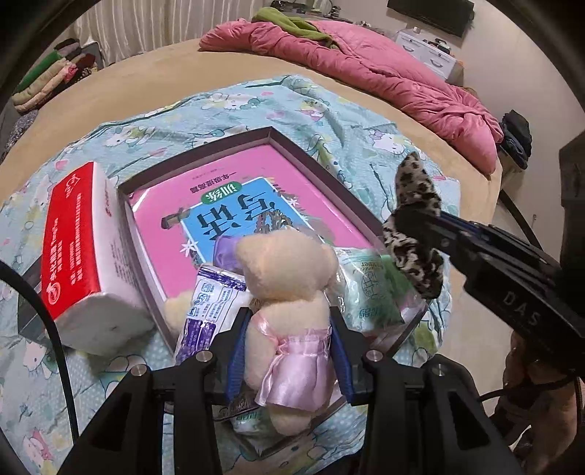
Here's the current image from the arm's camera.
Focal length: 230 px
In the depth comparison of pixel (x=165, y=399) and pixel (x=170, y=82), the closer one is pixel (x=165, y=399).
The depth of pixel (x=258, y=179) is 26.3 centimetres.
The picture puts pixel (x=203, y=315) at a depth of 11.7 centimetres.
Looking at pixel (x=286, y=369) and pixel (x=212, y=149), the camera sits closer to pixel (x=286, y=369).
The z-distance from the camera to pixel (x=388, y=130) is 37.7 centimetres.
